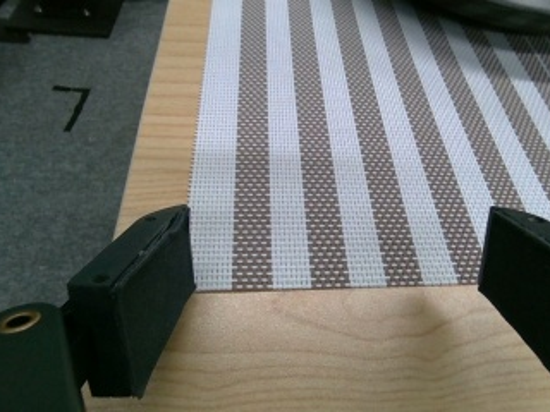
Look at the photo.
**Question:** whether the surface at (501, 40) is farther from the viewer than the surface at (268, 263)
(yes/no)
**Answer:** yes

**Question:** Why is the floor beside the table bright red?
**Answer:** The floor isn't bright red; it is a dark grey.

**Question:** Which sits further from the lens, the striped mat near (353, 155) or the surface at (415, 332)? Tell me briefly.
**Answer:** The striped mat near (353, 155).

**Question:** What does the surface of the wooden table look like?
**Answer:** It is light-coloured wood with a visible grain.

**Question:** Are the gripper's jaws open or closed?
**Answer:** The gripper's jaws are open, with a wide gap between them.

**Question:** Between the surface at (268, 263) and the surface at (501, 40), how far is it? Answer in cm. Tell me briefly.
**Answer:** Somewhere around 17.1 centimetres.

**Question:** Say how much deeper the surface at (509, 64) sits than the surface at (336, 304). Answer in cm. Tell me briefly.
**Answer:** 6.5 centimetres.

